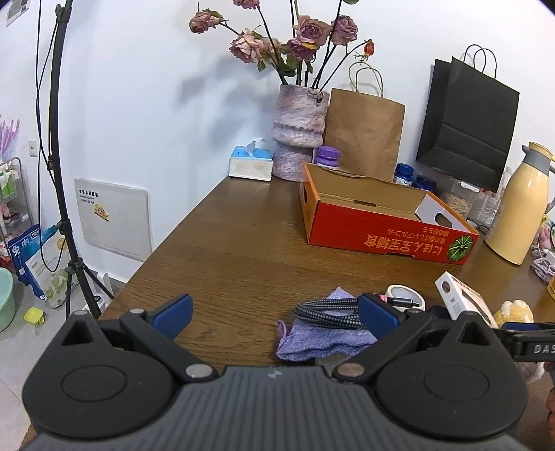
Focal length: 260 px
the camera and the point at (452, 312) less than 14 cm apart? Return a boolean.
False
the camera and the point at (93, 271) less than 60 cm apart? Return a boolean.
False
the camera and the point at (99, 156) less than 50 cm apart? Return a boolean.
False
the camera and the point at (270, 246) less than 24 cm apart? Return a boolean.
False
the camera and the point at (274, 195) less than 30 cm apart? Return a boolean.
False
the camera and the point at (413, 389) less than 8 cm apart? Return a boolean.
True
